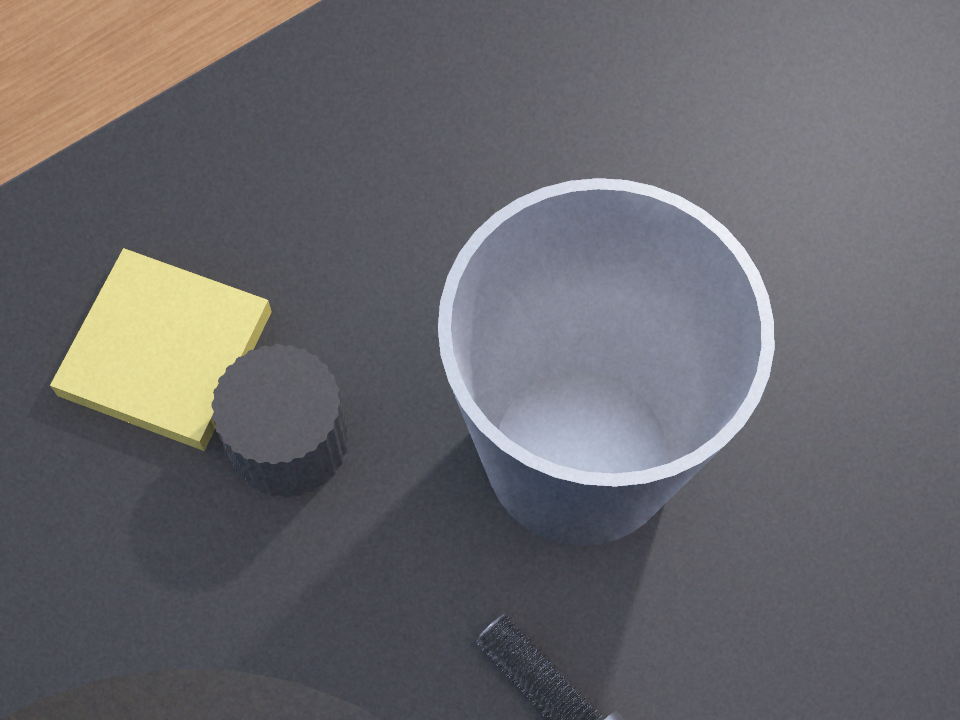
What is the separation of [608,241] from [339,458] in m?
0.102

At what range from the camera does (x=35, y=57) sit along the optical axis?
4.439ft

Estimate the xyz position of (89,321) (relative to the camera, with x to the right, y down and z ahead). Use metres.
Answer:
(-0.114, -0.011, 0.434)

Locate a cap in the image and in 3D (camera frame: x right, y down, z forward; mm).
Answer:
(281, 420), at (-53, 16, 400)

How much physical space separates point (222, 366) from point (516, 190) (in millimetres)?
106

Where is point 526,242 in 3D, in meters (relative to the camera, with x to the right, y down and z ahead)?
(0.012, -0.029, 0.369)

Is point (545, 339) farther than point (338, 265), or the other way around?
point (338, 265)

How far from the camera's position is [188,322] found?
43.4 centimetres

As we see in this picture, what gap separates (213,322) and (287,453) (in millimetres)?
58

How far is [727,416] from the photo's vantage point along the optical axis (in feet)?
1.155

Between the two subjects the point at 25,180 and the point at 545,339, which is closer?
the point at 545,339

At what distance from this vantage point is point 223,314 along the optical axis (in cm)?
43.5

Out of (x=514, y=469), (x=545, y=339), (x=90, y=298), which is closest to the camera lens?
(x=514, y=469)

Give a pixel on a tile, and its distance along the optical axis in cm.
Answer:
(159,347), 43.1 cm

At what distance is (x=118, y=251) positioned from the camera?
0.452 meters

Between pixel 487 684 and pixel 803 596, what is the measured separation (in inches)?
3.57

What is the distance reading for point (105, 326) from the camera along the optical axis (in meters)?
0.433

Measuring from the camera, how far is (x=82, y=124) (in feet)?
4.351

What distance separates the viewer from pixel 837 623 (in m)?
0.409
